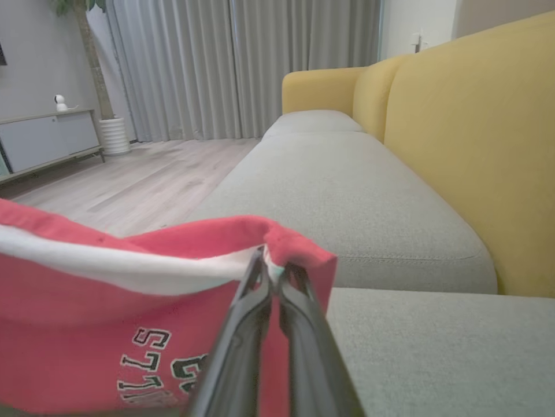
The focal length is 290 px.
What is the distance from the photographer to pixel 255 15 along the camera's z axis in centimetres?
313.4

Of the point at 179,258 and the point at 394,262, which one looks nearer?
the point at 179,258

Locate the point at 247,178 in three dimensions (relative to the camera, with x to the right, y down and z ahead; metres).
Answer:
(-0.078, -0.077, 0.738)

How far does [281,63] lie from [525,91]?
3.207 metres

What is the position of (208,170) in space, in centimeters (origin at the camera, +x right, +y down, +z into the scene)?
(-54.3, -29.4, 225.1)

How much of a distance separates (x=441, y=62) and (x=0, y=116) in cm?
288.3

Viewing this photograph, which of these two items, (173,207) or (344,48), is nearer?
(173,207)

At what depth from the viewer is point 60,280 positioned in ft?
0.428

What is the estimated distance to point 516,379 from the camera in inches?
7.47

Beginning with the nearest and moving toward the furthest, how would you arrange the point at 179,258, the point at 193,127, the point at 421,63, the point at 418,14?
the point at 179,258, the point at 421,63, the point at 418,14, the point at 193,127

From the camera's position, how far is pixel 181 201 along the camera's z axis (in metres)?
1.630

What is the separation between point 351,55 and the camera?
3.179m

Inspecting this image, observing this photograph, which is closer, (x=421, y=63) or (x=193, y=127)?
(x=421, y=63)

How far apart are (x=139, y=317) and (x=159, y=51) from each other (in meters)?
3.945

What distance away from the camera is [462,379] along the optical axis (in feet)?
0.627

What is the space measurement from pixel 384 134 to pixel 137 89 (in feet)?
10.738

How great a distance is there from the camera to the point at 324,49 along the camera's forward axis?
3.184 meters

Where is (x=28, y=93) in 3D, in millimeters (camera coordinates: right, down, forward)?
(-2067, -955, 2317)

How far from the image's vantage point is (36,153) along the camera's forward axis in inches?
79.93

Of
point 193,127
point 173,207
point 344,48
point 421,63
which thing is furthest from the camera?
point 193,127

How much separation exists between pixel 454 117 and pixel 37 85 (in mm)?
3124

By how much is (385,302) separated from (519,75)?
0.434 m

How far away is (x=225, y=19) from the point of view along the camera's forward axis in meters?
3.176
